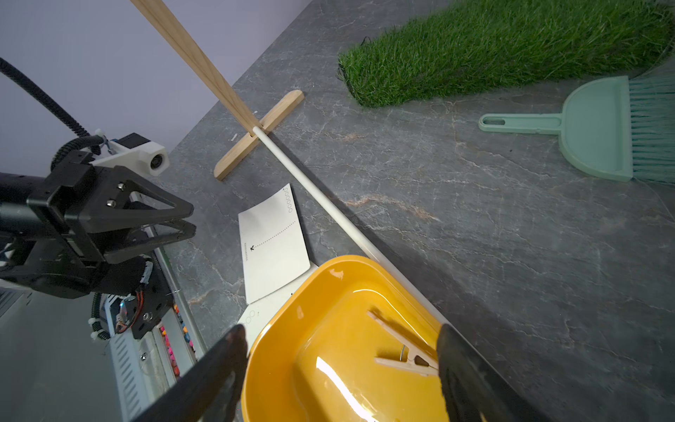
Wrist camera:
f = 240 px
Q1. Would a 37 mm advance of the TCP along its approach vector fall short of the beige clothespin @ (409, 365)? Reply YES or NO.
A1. YES

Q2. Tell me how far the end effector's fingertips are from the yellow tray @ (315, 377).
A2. 18.9 cm

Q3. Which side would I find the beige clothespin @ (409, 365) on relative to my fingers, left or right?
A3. right

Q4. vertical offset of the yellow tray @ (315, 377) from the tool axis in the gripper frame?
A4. down 16.9 cm

